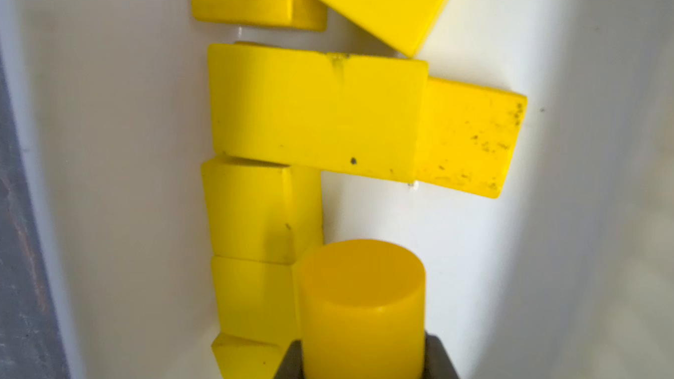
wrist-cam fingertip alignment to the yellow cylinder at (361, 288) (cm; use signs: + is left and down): (-0.1, -3.8)
